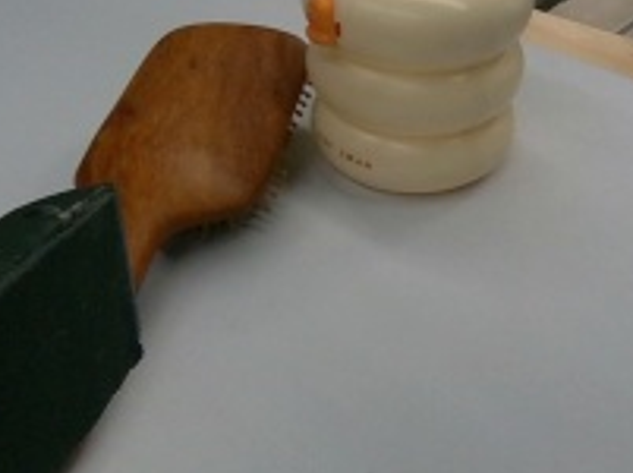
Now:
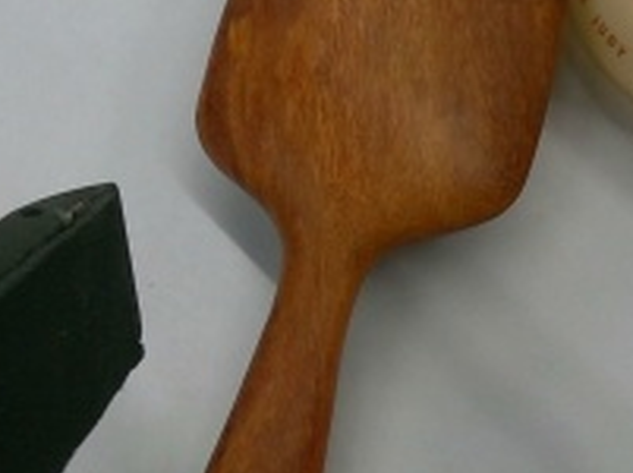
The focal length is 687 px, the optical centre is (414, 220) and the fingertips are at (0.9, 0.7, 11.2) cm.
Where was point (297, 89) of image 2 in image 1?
[130, 151]
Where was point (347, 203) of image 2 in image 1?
[151, 198]
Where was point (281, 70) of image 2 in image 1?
[123, 144]
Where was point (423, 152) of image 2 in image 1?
[196, 173]
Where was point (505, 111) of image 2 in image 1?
[245, 156]
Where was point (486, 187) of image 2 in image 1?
[232, 190]
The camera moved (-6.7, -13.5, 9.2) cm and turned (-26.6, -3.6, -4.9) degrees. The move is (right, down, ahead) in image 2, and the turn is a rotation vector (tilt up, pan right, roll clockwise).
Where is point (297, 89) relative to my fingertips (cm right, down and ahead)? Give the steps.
Same point in image 1: (130, 151)
Lens distortion: small
With the camera's turn undone = (130, 151) rotated by (26.6, 3.6, 4.9) degrees = (156, -236)
Shift in y = -236 - 89 = -325 px
Pixels from centre = -236 - 220 = -456 px
Depth = (focal length * move down - pixels from centre * move ahead) / shift = (687 * (-13.5) - (-456) * 9.2) / (-325) = (-9274.5 - (-4195.2)) / (-325) = -5079.3 / (-325) = 15.6 cm
Right of the camera = (x - centre x) * depth / focal length = (297 - 414) * 15.6 / 687 = -2.7 cm
Down from the camera = (y - centre y) * depth / focal length = (89 - 220) * 15.6 / 687 = -3.0 cm
Offset = (right, down, depth) - fingertips = (-2.7, -3.0, 15.6) - (0.9, 0.7, 11.2) = (-3.6, -3.7, 4.4) cm
Is that point where the fingertips would close? no
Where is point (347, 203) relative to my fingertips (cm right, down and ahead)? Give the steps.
Same point in image 1: (151, 198)
Lens distortion: small
With the camera's turn undone = (151, 198) rotated by (26.6, 3.6, 4.9) degrees = (184, -172)
Shift in y = -172 - 203 = -375 px
Pixels from centre = -172 - 220 = -392 px
Depth = (focal length * move down - pixels from centre * move ahead) / shift = (687 * (-13.5) - (-392) * 9.2) / (-375) = (-9274.5 - (-3606.4)) / (-375) = -5668.1 / (-375) = 15.1 cm
Right of the camera = (x - centre x) * depth / focal length = (347 - 414) * 15.1 / 687 = -1.5 cm
Down from the camera = (y - centre y) * depth / focal length = (203 - 220) * 15.1 / 687 = -0.4 cm
Offset = (right, down, depth) - fingertips = (-1.5, -0.4, 15.1) - (0.9, 0.7, 11.2) = (-2.4, -1.1, 3.9) cm
Is that point where the fingertips would close? no
